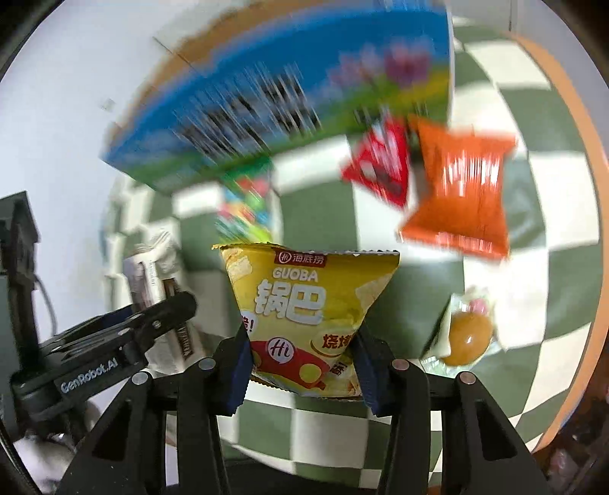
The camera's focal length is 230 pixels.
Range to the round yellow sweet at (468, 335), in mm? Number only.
137
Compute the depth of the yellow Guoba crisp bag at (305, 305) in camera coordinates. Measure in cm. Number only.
9.0
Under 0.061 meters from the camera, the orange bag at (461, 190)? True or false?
False.
